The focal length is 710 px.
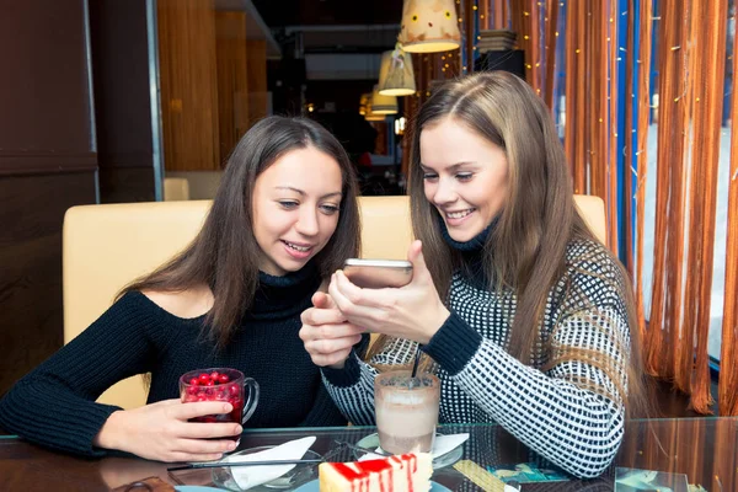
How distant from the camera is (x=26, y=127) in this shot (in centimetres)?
304

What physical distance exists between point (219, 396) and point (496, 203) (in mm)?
660

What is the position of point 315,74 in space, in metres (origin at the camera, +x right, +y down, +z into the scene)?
(-0.68, -2.18, 9.02)

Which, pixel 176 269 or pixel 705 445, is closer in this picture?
pixel 705 445

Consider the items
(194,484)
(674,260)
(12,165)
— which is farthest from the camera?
(674,260)

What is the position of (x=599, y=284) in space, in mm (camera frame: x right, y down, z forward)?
(430, 72, 1326)

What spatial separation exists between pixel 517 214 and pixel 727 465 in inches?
22.5

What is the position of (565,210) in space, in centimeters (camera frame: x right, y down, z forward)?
(40, -7, 143)

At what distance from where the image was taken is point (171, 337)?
153 centimetres

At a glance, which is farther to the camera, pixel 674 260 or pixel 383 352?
pixel 674 260

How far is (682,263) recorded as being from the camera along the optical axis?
11.2 feet

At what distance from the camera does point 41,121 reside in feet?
10.4

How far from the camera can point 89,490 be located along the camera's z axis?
3.43 feet

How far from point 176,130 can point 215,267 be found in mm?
3499

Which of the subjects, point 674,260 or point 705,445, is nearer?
point 705,445

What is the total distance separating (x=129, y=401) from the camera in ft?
6.66

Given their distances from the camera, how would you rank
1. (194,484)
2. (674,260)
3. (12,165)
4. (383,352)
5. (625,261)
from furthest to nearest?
(625,261) → (674,260) → (12,165) → (383,352) → (194,484)

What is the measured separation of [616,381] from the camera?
1.18 meters

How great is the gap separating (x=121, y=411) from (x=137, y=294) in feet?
1.10

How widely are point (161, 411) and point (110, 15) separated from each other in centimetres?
398

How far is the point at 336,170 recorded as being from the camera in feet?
5.16

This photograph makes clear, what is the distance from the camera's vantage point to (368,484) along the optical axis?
91 cm

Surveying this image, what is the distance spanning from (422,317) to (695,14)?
267 centimetres
